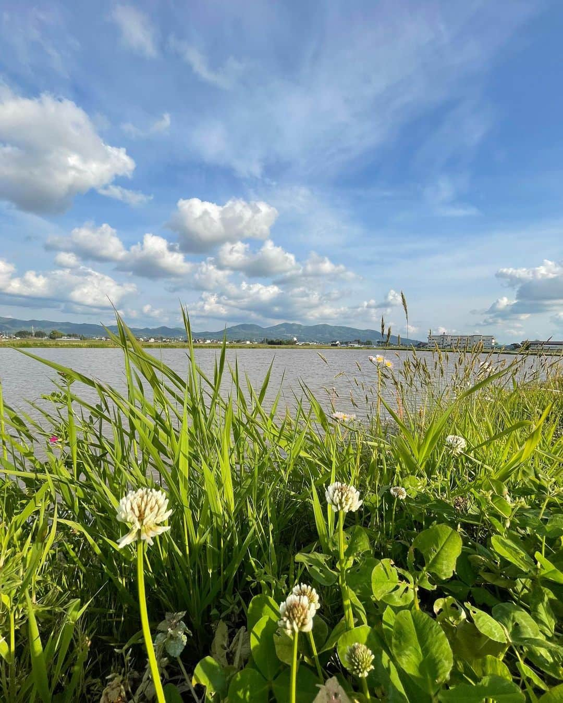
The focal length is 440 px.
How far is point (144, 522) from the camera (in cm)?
22.7
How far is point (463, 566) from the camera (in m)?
0.40
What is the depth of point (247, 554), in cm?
42.7
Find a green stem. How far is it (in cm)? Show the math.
Position in the image: (343, 575)
Edge pixels: (340, 512), (348, 628)
Span in the image = √((348 − 340)² + (628 − 512)²) = 116 px
True span ≈ 7.5 cm
Distance = focal length × true span ÷ span in the image = 440 × 7.5 ÷ 116 = 28.4 cm
